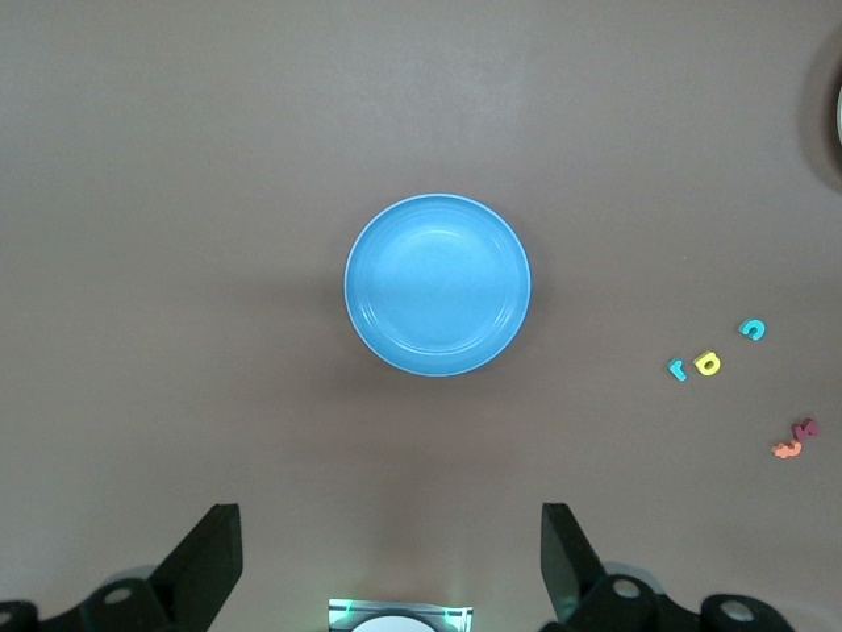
I need to know whether the blue plate at (437, 270) is less than 50 centimeters from the hand's fingertips. True or false?
Answer: true
